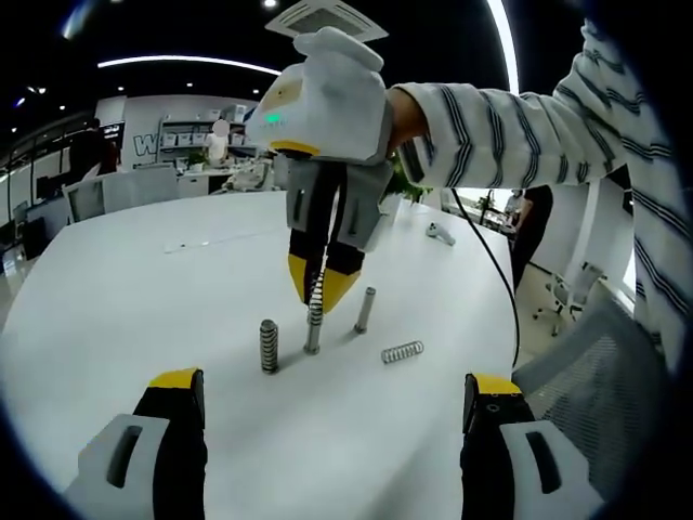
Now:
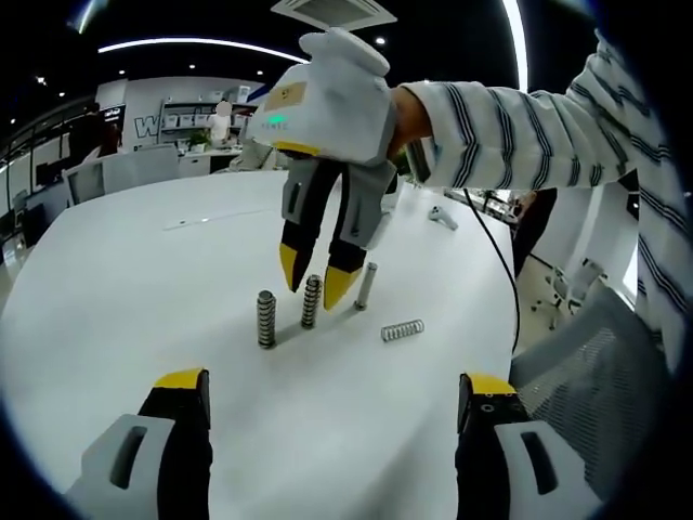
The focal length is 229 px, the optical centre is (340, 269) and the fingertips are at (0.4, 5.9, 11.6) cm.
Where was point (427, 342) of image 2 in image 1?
[427, 362]
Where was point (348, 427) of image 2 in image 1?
[350, 448]
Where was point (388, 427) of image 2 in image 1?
[389, 446]
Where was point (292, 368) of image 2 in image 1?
[295, 393]
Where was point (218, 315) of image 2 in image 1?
[221, 342]
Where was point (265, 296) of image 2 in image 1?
[268, 325]
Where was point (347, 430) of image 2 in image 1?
[349, 451]
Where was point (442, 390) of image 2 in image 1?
[443, 408]
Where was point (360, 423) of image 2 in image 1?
[362, 443]
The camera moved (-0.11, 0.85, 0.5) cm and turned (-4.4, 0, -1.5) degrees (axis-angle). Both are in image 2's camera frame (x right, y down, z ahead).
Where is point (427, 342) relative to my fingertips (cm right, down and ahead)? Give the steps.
Same point in image 1: (427, 362)
Lens distortion: too large to triangulate
Depth ≈ 23.9 cm
Right of the camera ≈ 9.9 cm
Down from the camera ≈ 8.3 cm
From the fingertips = (right, down, depth) - fingertips = (9.9, 8.3, 23.9) - (0.4, 5.9, 11.6) = (9.5, 2.4, 12.3) cm
Between the fingers? no
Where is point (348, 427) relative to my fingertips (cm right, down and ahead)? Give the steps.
Same point in image 1: (350, 448)
Lens distortion: too large to triangulate
Depth ≈ 14.3 cm
Right of the camera ≈ 0.6 cm
Down from the camera ≈ 11.8 cm
From the fingertips = (right, down, depth) - fingertips = (0.6, 11.8, 14.3) - (0.4, 5.9, 11.6) = (0.2, 5.9, 2.7) cm
Between the fingers? no
